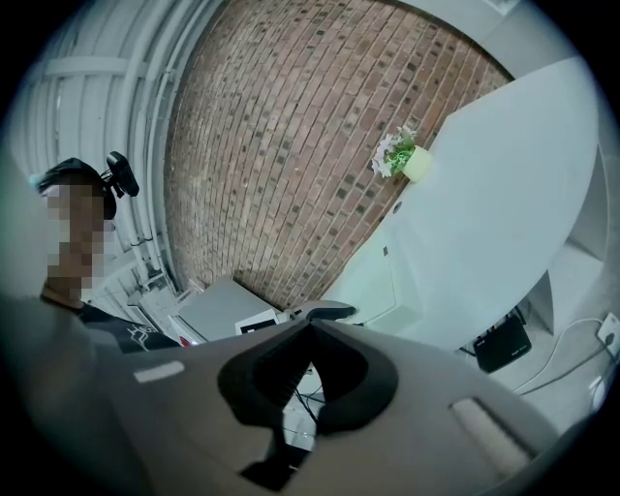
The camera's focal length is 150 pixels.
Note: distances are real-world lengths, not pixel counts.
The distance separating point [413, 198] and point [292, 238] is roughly 25.0 inches.
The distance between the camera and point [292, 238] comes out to 33.7 inches.
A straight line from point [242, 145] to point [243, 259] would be 30.4 inches long.
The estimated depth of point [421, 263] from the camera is 10.4 inches.
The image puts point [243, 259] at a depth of 42.0 inches.
